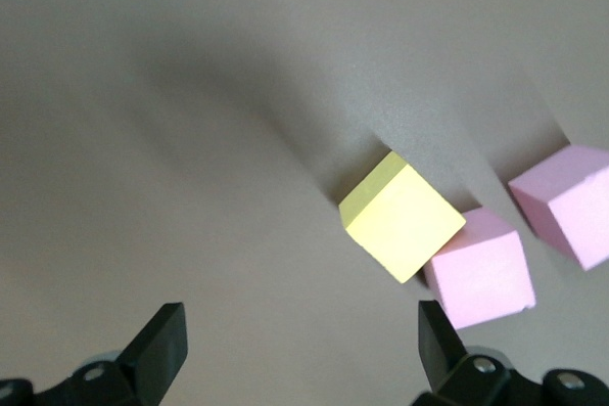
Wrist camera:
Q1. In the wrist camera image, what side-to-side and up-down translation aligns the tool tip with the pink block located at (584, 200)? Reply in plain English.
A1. Translate 186mm to the right and 21mm up.

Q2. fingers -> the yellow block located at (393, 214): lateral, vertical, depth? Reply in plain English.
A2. That's 56mm to the right, 11mm up and 110mm forward.

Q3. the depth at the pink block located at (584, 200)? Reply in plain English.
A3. I'd say 267mm.

